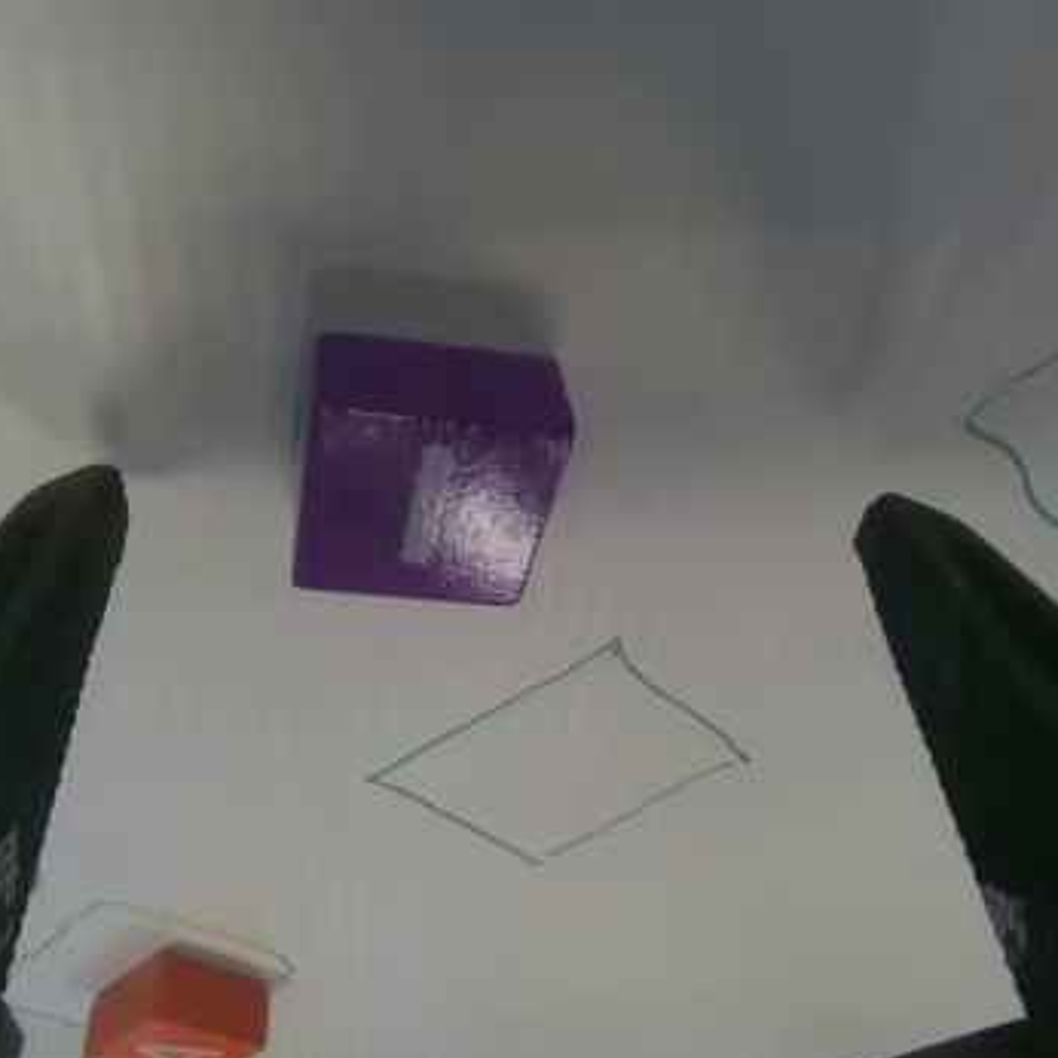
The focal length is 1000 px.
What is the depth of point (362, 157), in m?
0.106
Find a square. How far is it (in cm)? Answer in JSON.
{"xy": [588, 747], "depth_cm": 17.6}
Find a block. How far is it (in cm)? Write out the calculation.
Location: (438, 423)
Edges: (307, 459), (557, 482)
Span in pixels = √((557 − 307)² + (482 − 459)²) = 251 px
True span ≈ 2.9 cm
Distance = focal length × true span ÷ span in pixels = 1000 × 2.9 ÷ 251 = 11.6 cm
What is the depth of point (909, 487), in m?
0.140
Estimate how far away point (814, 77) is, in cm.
10.2
